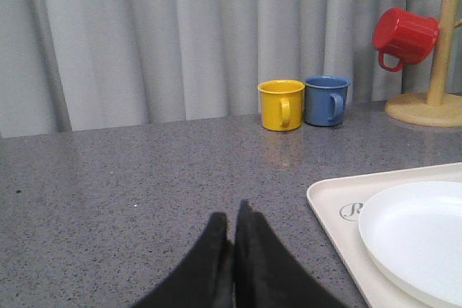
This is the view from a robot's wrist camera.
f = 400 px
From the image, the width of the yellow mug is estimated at 6.5 cm.
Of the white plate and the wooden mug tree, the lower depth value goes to the white plate.
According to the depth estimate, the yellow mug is 62.8 cm from the camera.
